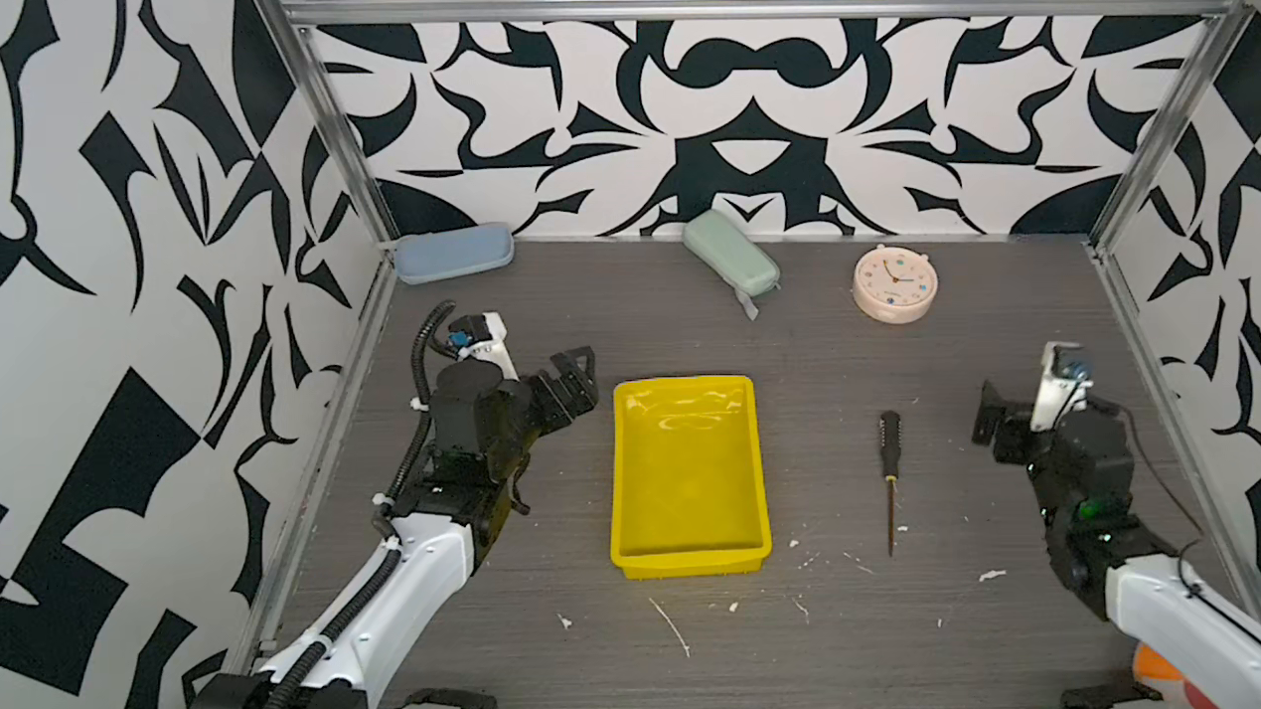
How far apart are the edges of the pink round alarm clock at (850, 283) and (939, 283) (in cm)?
13.8
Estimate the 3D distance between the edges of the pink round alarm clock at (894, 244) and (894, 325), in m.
0.141
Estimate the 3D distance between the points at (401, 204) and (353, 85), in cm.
22.4
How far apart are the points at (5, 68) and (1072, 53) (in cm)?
115.2
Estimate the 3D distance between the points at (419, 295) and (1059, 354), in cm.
94.2
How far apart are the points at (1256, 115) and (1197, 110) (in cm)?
10.5
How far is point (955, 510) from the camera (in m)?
0.931
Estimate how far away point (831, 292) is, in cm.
116.8
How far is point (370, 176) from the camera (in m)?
1.166
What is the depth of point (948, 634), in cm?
84.7
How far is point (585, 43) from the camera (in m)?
1.011
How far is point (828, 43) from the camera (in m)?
1.024
